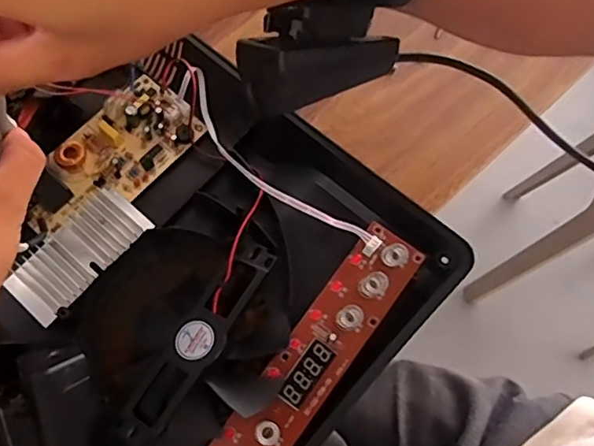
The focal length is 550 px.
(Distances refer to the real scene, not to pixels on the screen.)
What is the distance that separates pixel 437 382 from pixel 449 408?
29mm

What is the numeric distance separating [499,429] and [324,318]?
0.244 meters

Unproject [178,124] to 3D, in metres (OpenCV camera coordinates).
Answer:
(-0.091, -0.074, 0.415)

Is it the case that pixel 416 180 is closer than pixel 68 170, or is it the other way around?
pixel 68 170

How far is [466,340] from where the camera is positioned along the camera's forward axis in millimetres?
1239

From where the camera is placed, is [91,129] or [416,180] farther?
[416,180]

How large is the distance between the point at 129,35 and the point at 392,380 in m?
0.439

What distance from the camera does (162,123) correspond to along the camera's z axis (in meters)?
0.405

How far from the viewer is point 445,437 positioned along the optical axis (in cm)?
49.9

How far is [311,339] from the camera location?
13.50 inches

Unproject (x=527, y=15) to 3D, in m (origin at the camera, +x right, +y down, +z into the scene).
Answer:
(0.100, -0.091, 0.273)

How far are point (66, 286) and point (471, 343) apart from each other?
1.054 meters

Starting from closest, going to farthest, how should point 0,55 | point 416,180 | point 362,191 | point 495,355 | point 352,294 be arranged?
point 0,55
point 352,294
point 362,191
point 416,180
point 495,355

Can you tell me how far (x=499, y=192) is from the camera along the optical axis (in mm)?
1326

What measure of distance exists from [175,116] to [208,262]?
11.4 centimetres

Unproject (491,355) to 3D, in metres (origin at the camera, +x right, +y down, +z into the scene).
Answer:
(0.400, 0.282, 1.228)

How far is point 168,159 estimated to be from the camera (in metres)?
0.406

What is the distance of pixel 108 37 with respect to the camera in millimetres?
189

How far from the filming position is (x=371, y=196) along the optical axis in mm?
389

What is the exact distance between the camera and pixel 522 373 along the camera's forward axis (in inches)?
47.68

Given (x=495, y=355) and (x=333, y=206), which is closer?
(x=333, y=206)

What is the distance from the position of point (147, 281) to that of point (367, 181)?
16.6cm

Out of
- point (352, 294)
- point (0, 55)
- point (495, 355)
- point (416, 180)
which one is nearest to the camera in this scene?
point (0, 55)
